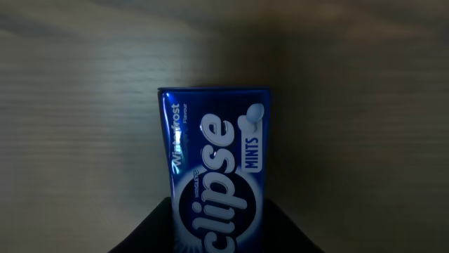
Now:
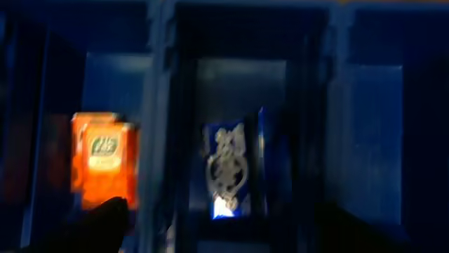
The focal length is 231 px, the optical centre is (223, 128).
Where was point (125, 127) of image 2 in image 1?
moved
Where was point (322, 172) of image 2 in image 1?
moved
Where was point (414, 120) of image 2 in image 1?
out of view
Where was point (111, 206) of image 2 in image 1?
on the gripper
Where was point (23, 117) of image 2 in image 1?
out of view
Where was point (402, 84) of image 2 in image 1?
out of view
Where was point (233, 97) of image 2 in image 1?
out of view
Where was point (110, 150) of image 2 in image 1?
out of view
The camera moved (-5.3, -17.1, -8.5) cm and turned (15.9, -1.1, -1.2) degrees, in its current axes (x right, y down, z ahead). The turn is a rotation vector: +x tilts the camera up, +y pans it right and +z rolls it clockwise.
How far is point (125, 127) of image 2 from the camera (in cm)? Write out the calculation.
Same point in image 1: it moved, so can't triangulate
Estimated depth ≈ 17.5 cm
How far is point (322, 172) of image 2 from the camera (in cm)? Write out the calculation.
Same point in image 1: it moved, so can't triangulate
Estimated depth ≈ 13.0 cm
